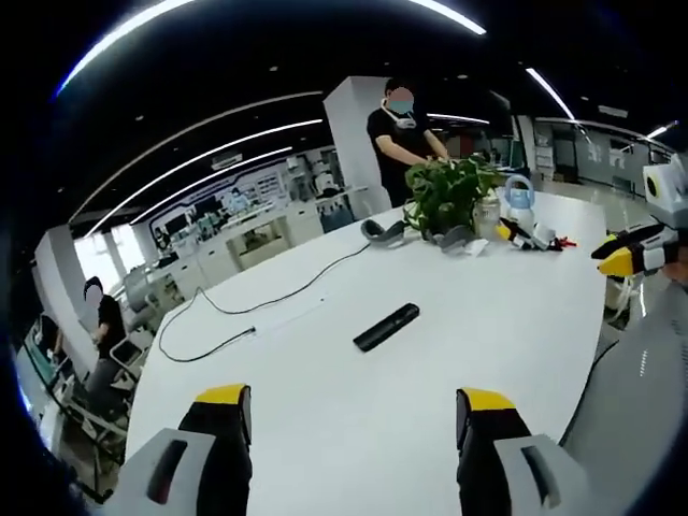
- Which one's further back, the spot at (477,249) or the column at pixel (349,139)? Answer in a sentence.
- Checking the spot at (477,249) against the column at pixel (349,139), the farther from the camera turns out to be the column at pixel (349,139).
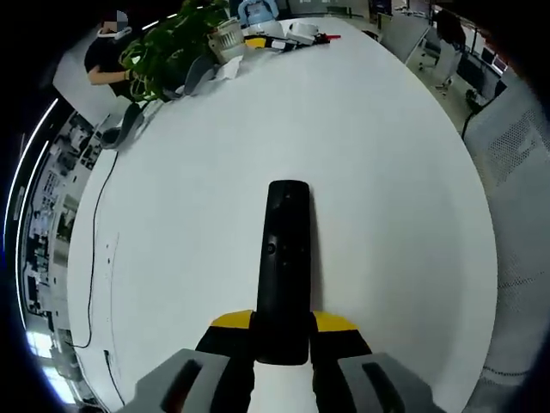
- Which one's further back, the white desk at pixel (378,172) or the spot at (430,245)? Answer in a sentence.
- Checking the white desk at pixel (378,172) against the spot at (430,245), the farther from the camera turns out to be the white desk at pixel (378,172).
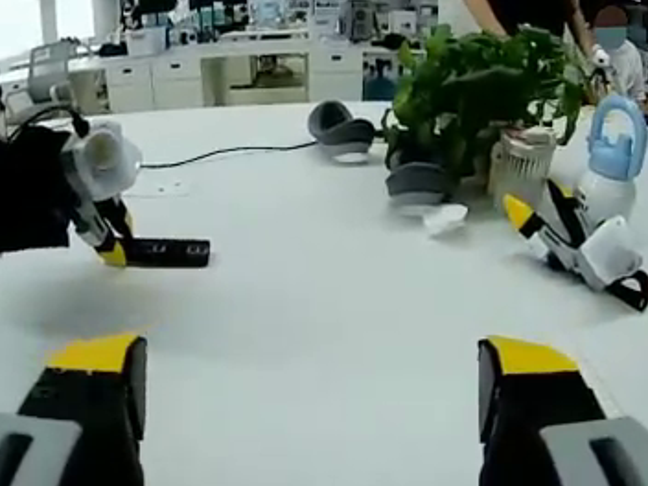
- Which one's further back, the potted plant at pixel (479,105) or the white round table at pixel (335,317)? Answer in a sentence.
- Checking the potted plant at pixel (479,105) against the white round table at pixel (335,317), the farther from the camera turns out to be the potted plant.
